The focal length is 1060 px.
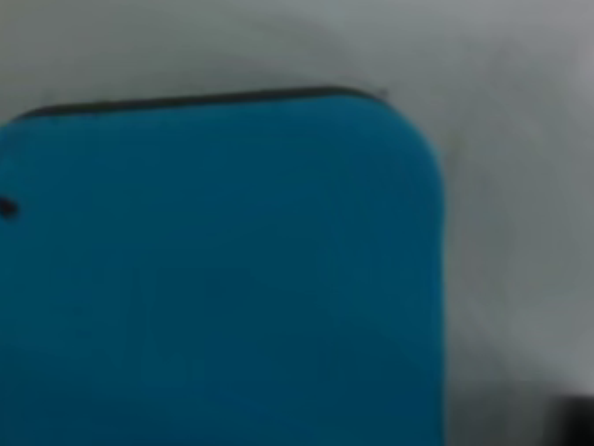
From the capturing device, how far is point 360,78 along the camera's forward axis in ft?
0.385

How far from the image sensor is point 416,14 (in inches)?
4.59

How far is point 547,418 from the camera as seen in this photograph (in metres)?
0.125

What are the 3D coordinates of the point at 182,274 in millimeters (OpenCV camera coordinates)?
(-11, 5, 104)

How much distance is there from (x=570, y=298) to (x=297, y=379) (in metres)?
0.035

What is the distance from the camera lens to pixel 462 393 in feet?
0.408

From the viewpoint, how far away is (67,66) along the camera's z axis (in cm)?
11.5

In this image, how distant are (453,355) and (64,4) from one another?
5.9 cm

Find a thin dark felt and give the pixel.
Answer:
(191, 108)

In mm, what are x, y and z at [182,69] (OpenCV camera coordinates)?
(-13, -17, 116)

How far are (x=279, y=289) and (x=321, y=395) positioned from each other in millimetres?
12

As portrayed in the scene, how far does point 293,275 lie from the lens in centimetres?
10.5

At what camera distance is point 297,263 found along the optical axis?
10.5 centimetres

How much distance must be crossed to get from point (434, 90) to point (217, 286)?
3.4 centimetres

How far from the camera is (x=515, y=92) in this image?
0.389ft
